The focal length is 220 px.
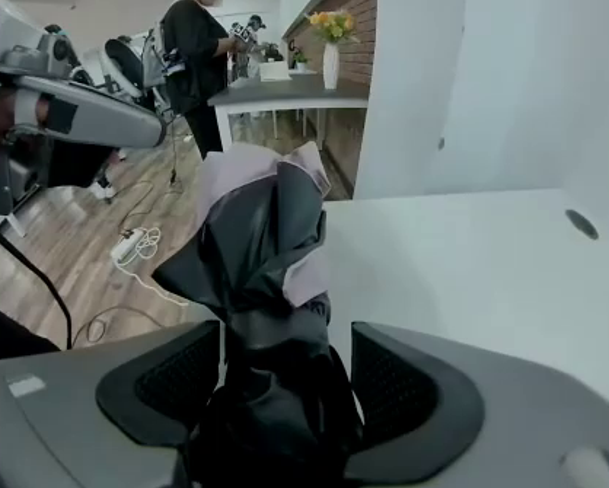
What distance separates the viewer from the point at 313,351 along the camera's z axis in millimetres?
100

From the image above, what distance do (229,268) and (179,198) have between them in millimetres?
1668

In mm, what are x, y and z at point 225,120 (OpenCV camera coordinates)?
(-348, -546, 838)

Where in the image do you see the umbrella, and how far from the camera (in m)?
(260, 244), 0.114 m

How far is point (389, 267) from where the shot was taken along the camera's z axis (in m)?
0.176

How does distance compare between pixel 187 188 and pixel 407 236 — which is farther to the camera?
pixel 187 188

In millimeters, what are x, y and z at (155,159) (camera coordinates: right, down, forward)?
(-1654, -912, 1997)

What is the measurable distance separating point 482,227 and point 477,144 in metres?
0.329

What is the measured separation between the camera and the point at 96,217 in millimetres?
1299

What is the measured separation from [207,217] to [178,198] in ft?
5.431

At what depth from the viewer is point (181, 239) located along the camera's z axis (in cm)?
118.7

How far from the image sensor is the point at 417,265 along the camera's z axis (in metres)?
0.176

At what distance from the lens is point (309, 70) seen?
1938 millimetres

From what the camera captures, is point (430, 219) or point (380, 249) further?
point (430, 219)

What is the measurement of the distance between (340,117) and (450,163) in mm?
1342

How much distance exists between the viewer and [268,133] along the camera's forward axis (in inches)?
98.15

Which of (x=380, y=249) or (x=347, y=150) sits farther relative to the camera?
(x=347, y=150)

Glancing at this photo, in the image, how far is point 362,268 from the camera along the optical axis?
17.5 centimetres
